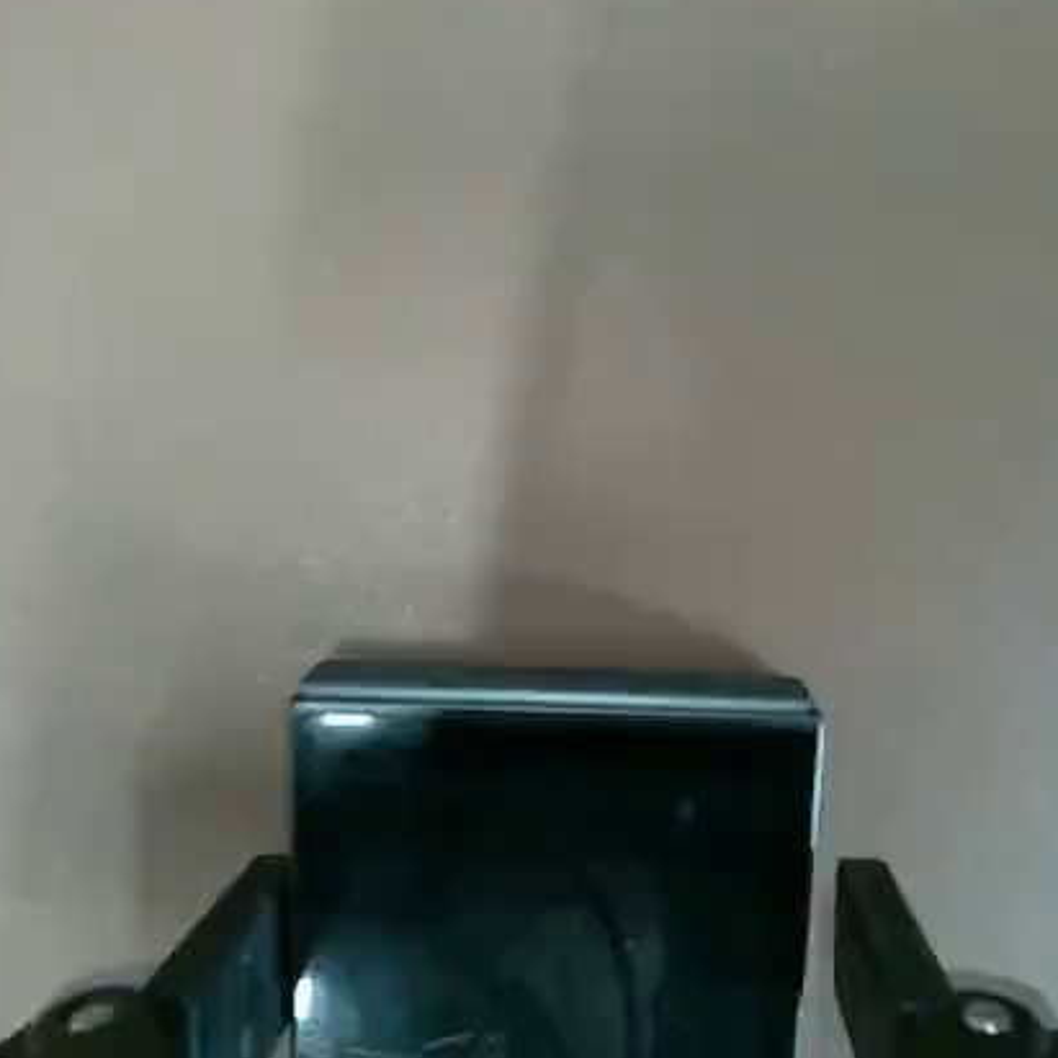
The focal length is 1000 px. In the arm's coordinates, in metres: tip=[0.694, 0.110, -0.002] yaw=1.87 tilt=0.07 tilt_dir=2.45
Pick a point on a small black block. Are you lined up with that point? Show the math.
Small black block: at (549, 920)
Where the gripper would land: (579, 881)
Error right in the image: about -0.004 m
Error up in the image: about 0.002 m
Image right, in the arm's axes = (cos(yaw), sin(yaw)) = (cos(1.87), sin(1.87)) = (-0.295, 0.956)
Image up, in the arm's axes = (-sin(yaw), cos(yaw)) = (-0.956, -0.295)
Move = error right * image right + error up * image up = -0.004 * (-0.295, 0.956) + 0.002 * (-0.956, -0.295) = (-0.001, -0.004) m
Target = tip + move = (0.694, 0.110) + (-0.001, -0.004) = (0.693, 0.106) m
Length of the move = sqrt((-0.001)^2 + (-0.004)^2) = 0.004 m
Lined up (within 0.02 m)? 0.004 < 0.02, so yes
